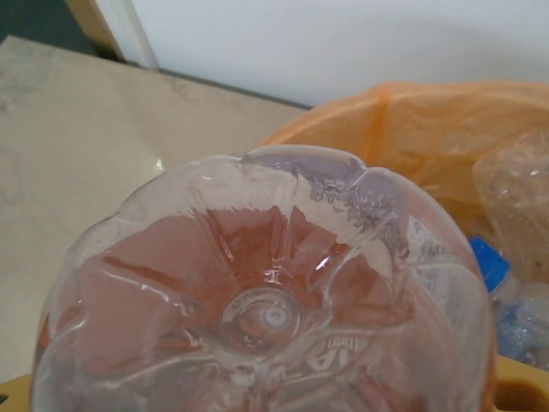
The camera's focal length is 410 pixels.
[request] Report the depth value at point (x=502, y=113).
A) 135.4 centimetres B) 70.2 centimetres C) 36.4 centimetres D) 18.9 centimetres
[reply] D) 18.9 centimetres
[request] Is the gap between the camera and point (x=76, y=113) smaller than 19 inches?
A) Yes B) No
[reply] B) No
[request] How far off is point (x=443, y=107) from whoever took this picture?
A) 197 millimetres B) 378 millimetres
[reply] A) 197 millimetres
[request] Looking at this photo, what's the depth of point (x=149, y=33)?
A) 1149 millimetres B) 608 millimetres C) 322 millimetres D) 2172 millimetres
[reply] B) 608 millimetres
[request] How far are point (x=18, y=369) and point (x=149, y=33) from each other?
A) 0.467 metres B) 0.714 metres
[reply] A) 0.467 metres
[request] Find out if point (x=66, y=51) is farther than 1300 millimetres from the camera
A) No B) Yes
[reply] A) No
